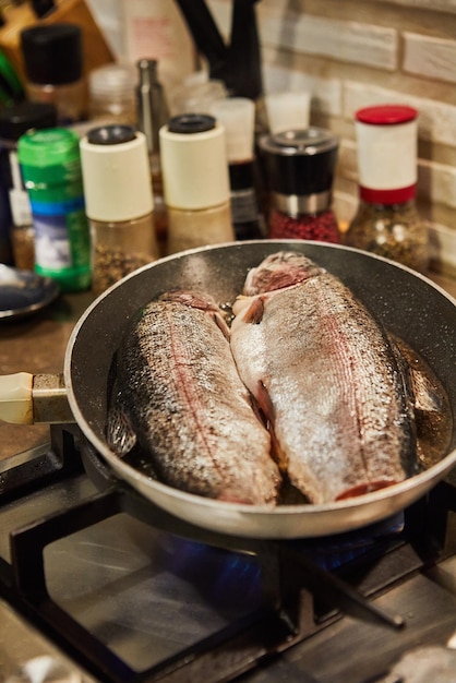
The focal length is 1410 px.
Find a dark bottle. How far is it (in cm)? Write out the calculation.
Pixel: (150, 129)
Edges: (147, 59), (163, 251)
Size in pixels = √((163 − 147)² + (251 − 59)²) = 193 px
Real size ≈ 20.8 cm
Depth = focal length × real size ÷ size in pixels = 1410 × 20.8 ÷ 193 = 152.0 cm
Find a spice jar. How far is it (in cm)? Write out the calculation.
Pixel: (117, 202)
Edges: (115, 126), (119, 278)
Size in pixels = √((119 − 115)² + (278 − 126)²) = 152 px
Real size ≈ 14.9 cm
Depth = focal length × real size ÷ size in pixels = 1410 × 14.9 ÷ 152 = 138.2 cm
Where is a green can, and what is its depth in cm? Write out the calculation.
Pixel: (57, 206)
Edges: (44, 130), (70, 289)
Size in pixels = √((70 − 44)² + (289 − 130)²) = 161 px
Real size ≈ 16.5 cm
Depth = focal length × real size ÷ size in pixels = 1410 × 16.5 ÷ 161 = 144.5 cm
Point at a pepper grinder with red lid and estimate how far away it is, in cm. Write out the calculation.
Pixel: (388, 186)
Edges: (382, 105), (393, 260)
Size in pixels = √((393 − 382)² + (260 − 105)²) = 155 px
Real size ≈ 15.4 cm
Depth = focal length × real size ÷ size in pixels = 1410 × 15.4 ÷ 155 = 140.1 cm
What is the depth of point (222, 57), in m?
1.55
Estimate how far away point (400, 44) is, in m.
1.43
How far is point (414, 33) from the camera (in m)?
1.41
